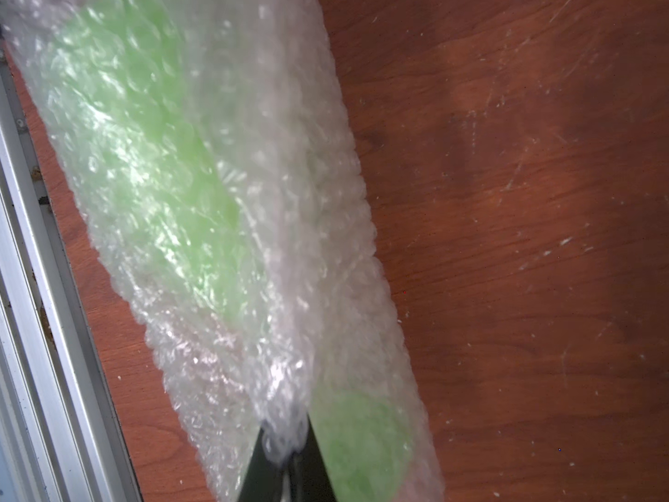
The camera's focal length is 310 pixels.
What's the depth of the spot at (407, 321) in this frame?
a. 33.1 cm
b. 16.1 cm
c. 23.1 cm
b.
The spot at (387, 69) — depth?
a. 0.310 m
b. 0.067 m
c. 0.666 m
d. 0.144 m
d.
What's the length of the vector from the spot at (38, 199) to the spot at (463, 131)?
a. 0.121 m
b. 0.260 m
b.
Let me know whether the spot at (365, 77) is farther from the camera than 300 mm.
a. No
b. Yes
a.
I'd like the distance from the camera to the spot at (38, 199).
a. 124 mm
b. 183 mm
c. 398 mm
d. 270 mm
b.
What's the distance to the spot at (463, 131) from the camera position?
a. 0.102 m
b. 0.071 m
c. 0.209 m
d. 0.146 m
d.
